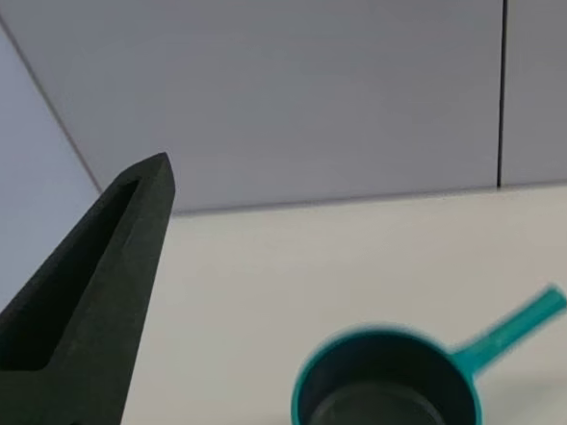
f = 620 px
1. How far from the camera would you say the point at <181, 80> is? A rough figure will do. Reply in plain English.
In camera coordinates, the point at <181, 80> has a depth of 0.58 m.
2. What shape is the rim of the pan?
The rim of the pan is round.
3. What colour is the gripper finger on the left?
The gripper finger is dark grey, almost black.
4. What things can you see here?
A teal saucepan with a dark inside sits on a pale surface in front of grey panels, with a dark gripper finger at the left.
